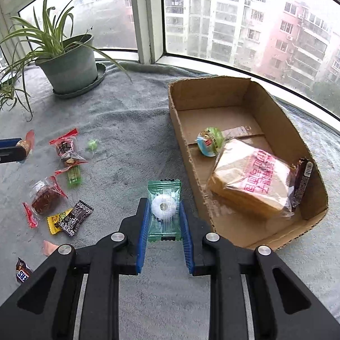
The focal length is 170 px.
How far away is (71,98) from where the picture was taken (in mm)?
329

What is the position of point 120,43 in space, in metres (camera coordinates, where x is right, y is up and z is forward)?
(-0.137, 0.358, 0.379)

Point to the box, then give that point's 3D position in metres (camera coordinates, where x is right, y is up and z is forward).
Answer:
(190, 95), at (0.034, 0.123, 0.269)

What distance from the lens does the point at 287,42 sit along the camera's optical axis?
0.224 m

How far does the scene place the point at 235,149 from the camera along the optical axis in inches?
8.40

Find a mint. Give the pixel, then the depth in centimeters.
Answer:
(164,208), 11.9 centimeters

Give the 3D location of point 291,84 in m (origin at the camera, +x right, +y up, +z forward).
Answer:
(0.294, 0.198, 0.298)

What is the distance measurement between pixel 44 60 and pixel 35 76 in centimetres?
28.7

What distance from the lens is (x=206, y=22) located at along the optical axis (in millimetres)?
268

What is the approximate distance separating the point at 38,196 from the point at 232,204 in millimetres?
261

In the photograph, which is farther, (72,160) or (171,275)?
(72,160)

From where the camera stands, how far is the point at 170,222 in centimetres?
11.3

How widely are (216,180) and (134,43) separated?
1.389ft

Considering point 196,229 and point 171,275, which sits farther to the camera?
point 171,275

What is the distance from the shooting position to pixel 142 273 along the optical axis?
175mm

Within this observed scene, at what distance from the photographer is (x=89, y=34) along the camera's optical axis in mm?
286

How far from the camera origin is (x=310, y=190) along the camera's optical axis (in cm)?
18.1

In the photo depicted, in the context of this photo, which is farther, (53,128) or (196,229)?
(53,128)

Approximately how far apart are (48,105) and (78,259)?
0.416 meters
